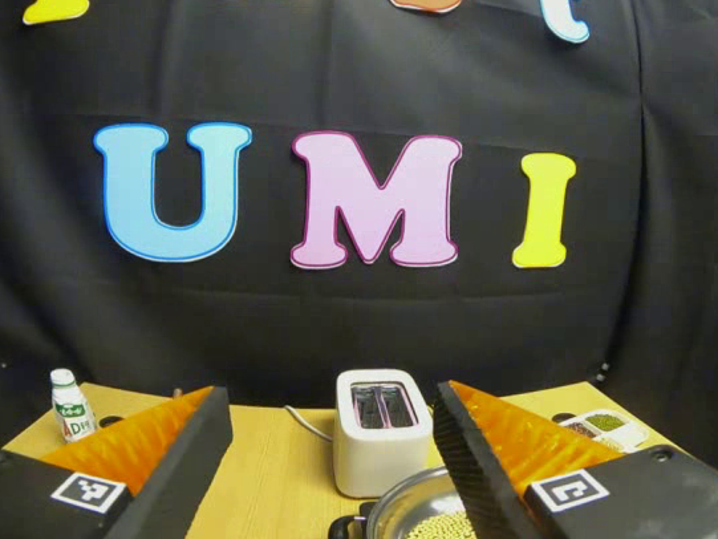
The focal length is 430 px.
checking depth order, pixel 292,513 or pixel 150,81 nearer the camera?
pixel 292,513
what depth is pixel 520,136 at
Report lengths in millimetres. Just the number.
893
Which is nearer to the camera, would you say: pixel 340,383 or pixel 380,51?
pixel 340,383
how far apart pixel 150,81 and pixel 621,398
Report lengths in millimetres. Just the number.
1434
Distance between pixel 292,513 and pixel 520,136 please
Report lengths in millimetres. Just the number.
958
Could you check if pixel 621,398 is closer to the camera than 600 mm?
no
